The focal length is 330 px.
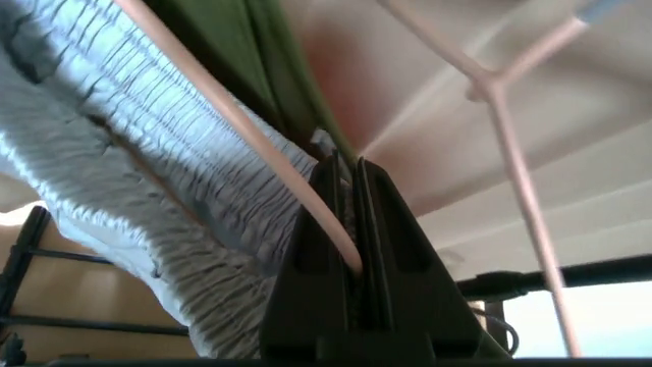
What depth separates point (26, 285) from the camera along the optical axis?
0.777m
